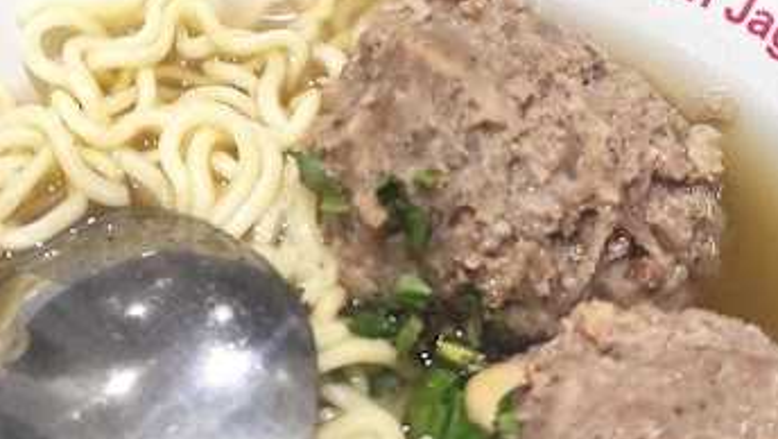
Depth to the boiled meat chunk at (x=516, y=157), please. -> 34.1 cm
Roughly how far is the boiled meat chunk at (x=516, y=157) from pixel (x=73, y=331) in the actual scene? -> 7.4 cm
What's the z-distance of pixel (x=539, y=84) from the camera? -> 34.7 cm
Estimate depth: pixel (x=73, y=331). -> 33.6 cm
